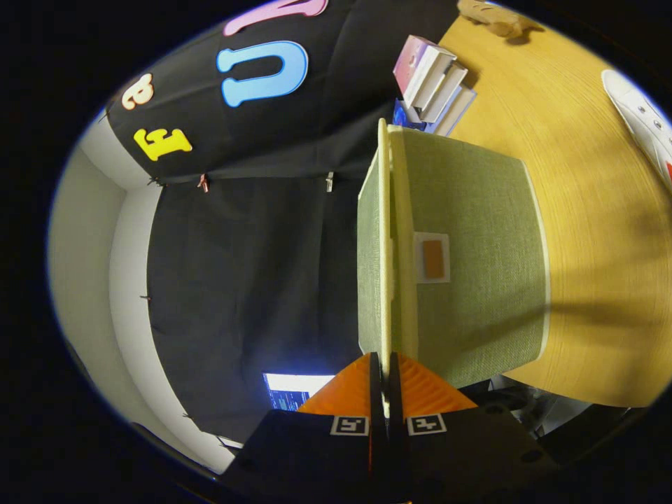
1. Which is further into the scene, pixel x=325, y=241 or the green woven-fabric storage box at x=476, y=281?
It's pixel x=325, y=241.
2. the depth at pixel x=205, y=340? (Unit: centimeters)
Its depth is about 93.7 centimeters.
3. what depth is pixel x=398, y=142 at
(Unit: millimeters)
Estimated at 171 millimeters.
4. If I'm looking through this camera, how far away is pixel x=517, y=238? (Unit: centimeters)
That's 17.2 centimeters.
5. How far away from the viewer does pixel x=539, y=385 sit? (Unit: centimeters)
I'd estimate 14.7 centimeters.
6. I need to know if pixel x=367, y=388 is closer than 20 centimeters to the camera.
yes
